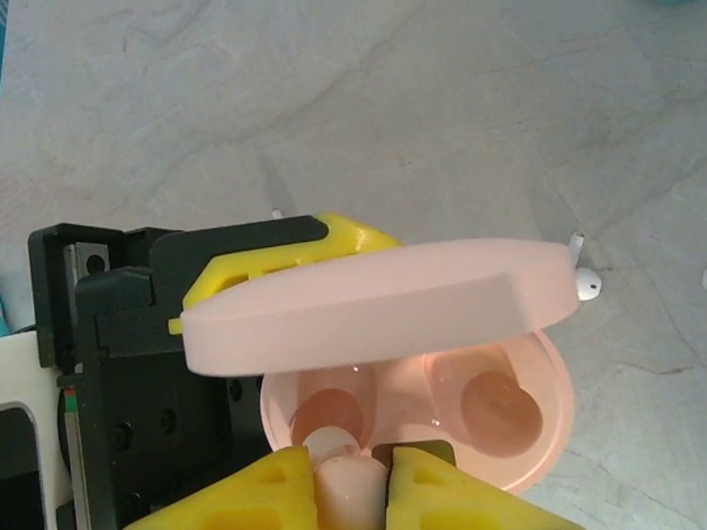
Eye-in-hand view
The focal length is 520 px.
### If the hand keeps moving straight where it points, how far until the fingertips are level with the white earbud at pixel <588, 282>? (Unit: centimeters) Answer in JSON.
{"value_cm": 15.2}

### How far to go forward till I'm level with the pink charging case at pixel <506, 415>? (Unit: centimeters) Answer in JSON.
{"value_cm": 0.7}

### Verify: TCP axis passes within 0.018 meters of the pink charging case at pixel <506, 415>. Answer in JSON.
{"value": false}

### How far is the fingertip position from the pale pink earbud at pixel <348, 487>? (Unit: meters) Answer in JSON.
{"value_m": 0.011}

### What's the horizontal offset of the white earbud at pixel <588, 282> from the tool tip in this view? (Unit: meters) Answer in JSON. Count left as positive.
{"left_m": -0.115}

